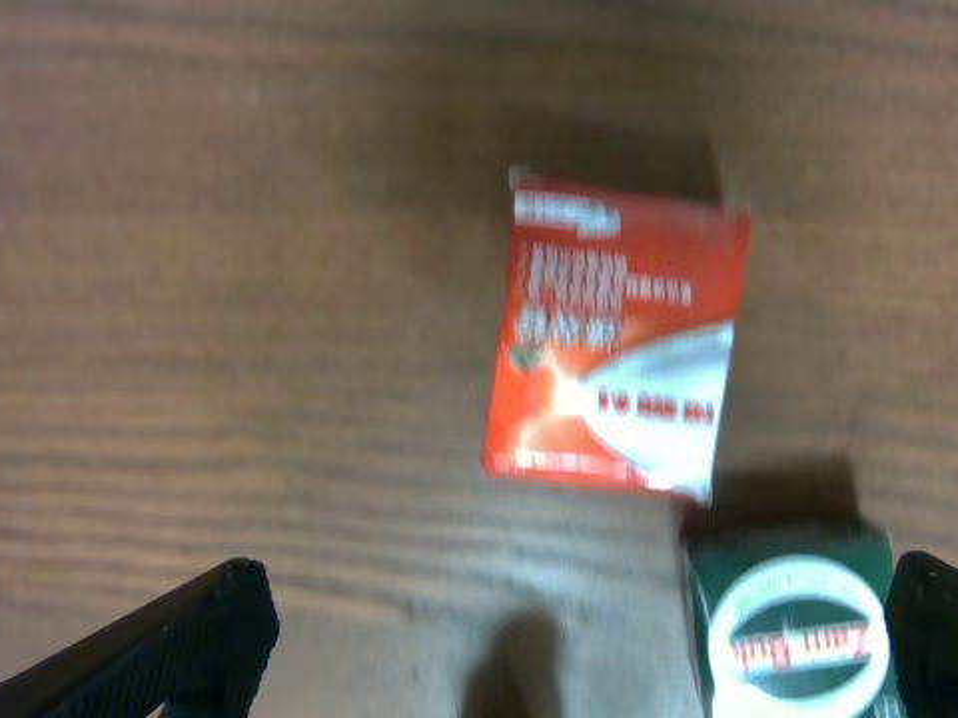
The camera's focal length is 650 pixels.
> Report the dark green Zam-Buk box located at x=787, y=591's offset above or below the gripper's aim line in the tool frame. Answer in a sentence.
In gripper coordinates, the vertical correction needed to align with the dark green Zam-Buk box located at x=787, y=591 is 8 centimetres down.
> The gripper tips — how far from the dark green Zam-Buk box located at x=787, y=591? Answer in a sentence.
The fingertips are 13 centimetres from the dark green Zam-Buk box located at x=787, y=591.
